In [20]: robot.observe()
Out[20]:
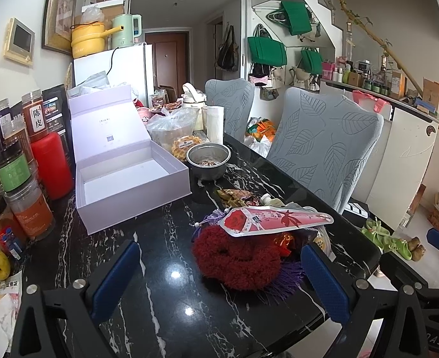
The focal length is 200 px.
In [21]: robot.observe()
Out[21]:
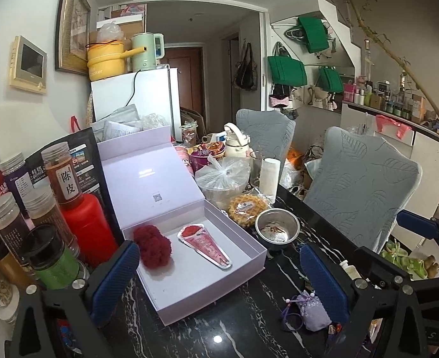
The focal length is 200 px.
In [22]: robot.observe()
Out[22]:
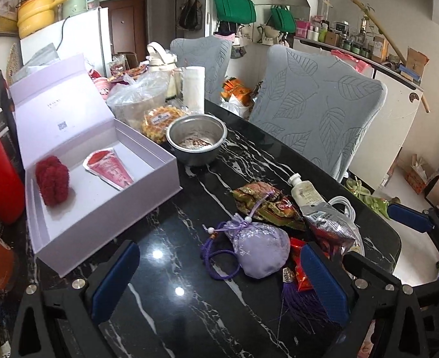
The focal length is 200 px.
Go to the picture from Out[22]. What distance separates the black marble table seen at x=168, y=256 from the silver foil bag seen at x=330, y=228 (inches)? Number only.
7.3
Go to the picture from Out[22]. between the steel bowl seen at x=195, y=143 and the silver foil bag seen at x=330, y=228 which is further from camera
steel bowl
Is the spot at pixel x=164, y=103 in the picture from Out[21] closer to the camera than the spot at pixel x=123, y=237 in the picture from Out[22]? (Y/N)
N
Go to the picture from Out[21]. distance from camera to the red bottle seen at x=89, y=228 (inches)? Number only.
11.7
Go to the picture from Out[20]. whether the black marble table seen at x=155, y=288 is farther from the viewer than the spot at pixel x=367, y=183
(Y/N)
N
